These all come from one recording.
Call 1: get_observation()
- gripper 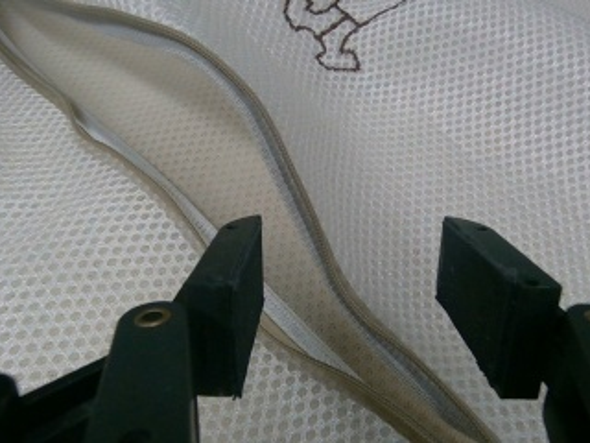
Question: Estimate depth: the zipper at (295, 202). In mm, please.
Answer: 149 mm

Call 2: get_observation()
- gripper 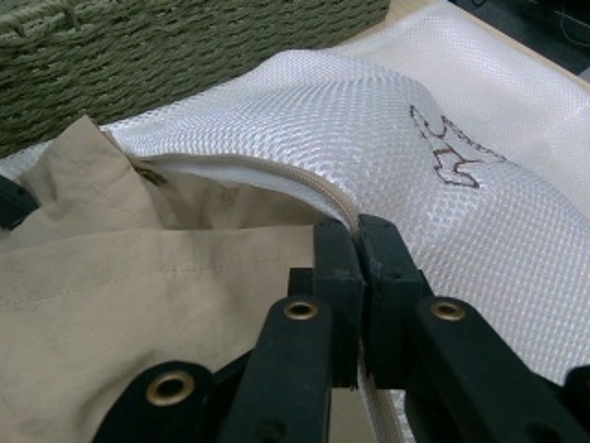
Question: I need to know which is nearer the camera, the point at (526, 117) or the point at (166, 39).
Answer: the point at (166, 39)

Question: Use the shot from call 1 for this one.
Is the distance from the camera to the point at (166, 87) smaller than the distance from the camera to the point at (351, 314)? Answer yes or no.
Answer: no

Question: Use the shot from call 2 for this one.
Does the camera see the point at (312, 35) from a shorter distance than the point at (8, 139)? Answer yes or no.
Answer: no

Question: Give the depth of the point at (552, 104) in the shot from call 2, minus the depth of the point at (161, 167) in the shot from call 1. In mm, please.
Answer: 168 mm

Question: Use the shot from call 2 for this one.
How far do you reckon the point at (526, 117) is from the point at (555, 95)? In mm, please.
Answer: 39 mm

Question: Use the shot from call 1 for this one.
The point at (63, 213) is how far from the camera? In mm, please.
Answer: 151 mm

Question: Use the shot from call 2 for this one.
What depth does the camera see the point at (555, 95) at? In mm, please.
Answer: 340 mm

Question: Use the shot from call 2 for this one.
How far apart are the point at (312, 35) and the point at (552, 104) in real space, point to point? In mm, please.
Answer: 219 mm

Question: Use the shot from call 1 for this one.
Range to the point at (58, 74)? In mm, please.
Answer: 193 mm

